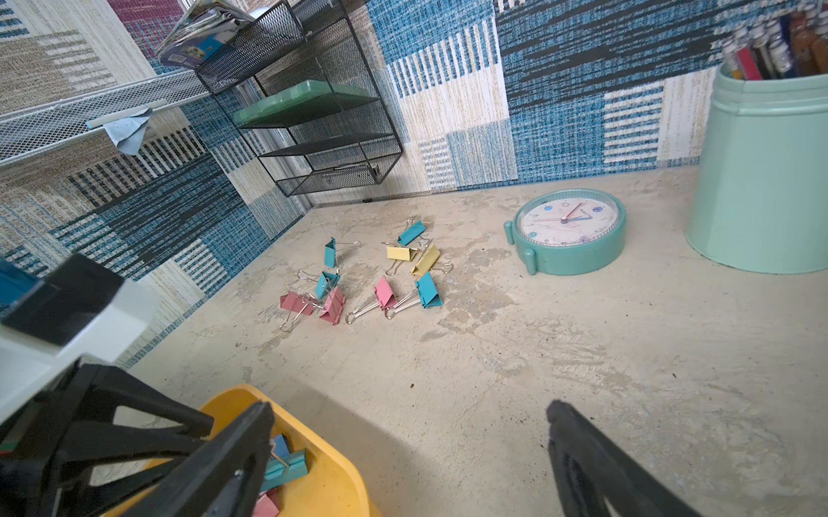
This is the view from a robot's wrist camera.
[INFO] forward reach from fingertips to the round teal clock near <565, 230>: 27.0 centimeters
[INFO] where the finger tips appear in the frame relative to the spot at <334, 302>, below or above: below
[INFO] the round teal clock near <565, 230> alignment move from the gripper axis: right: 18.8 centimeters, then down: 4.5 centimeters
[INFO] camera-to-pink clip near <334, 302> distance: 44.4 centimeters
